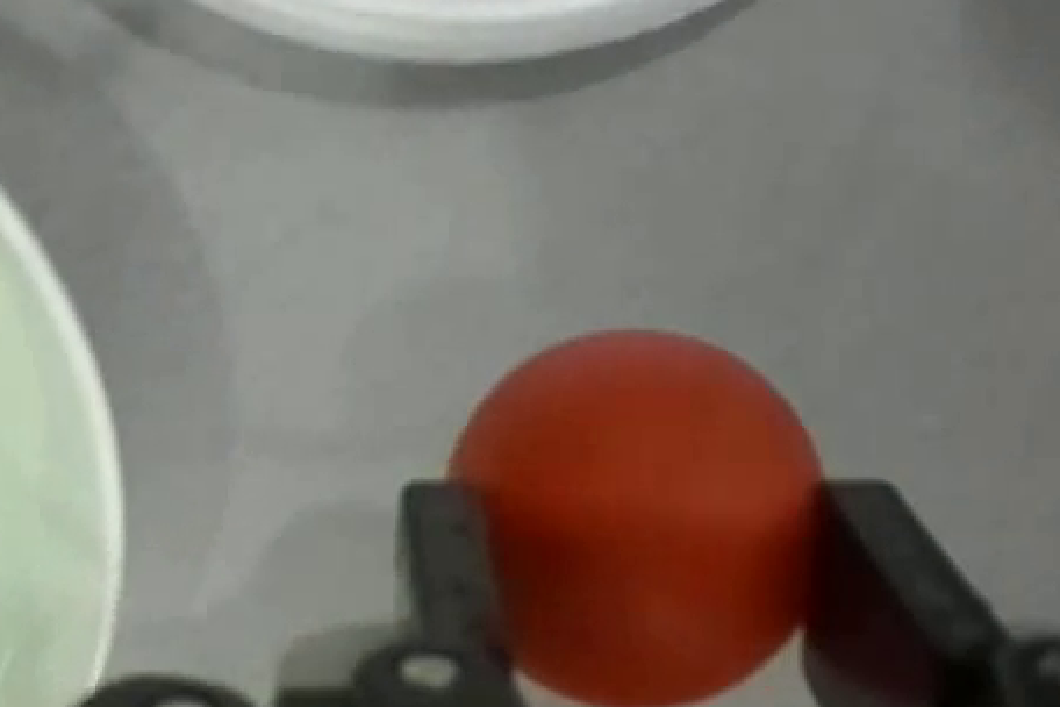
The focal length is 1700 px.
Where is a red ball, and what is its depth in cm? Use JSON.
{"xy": [633, 454], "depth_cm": 16.2}
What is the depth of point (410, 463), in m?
0.352
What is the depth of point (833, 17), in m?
0.340
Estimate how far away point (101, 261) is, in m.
0.322
